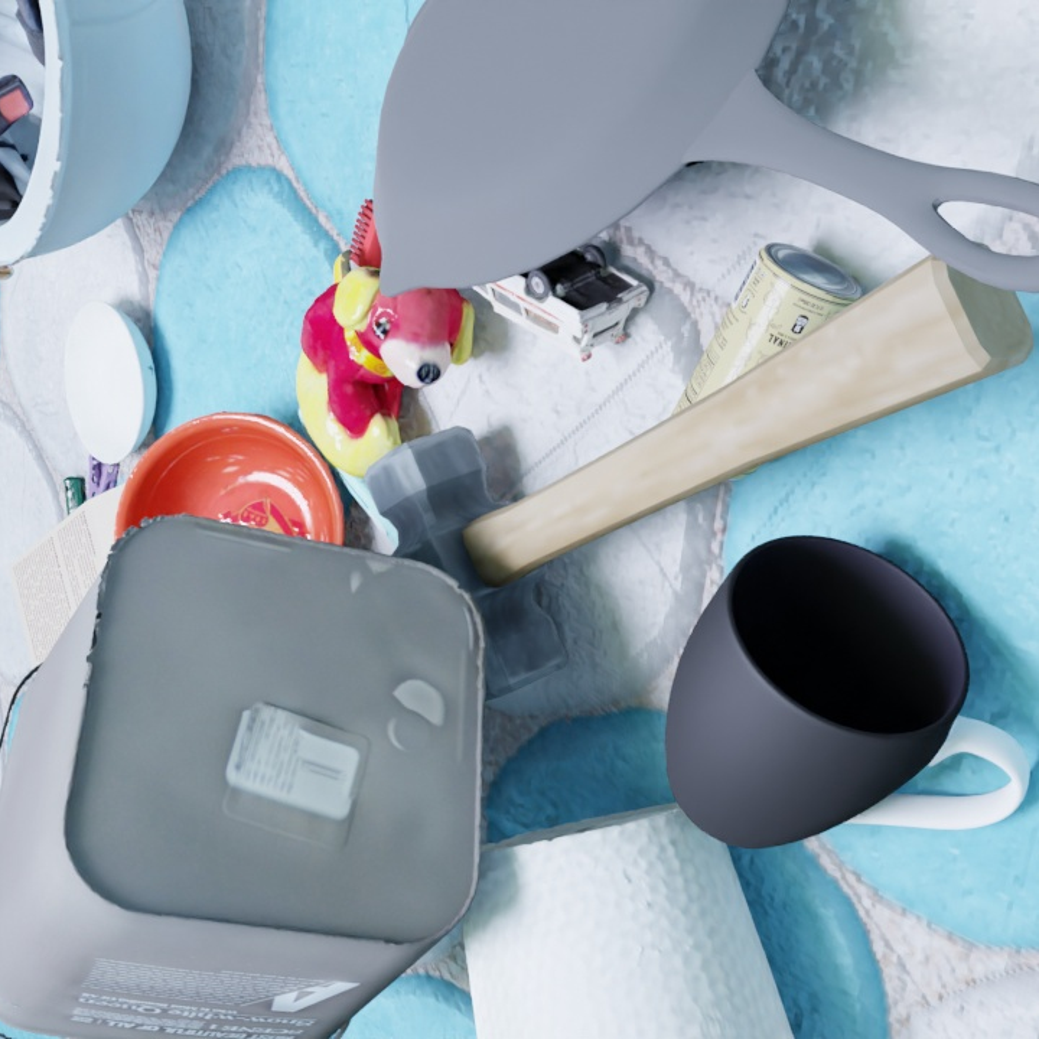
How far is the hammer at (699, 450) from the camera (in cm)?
47.9
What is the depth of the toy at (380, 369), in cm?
63.5
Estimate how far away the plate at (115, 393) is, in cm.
85.5
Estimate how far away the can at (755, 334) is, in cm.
47.7
